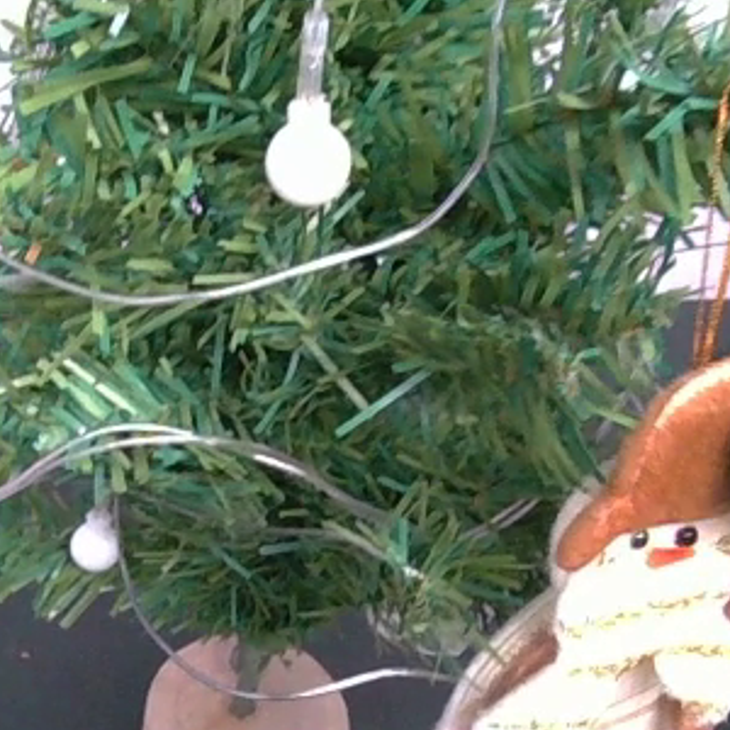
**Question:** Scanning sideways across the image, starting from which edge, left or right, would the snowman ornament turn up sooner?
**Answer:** Right

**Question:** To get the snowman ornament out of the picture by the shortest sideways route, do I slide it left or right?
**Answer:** Right

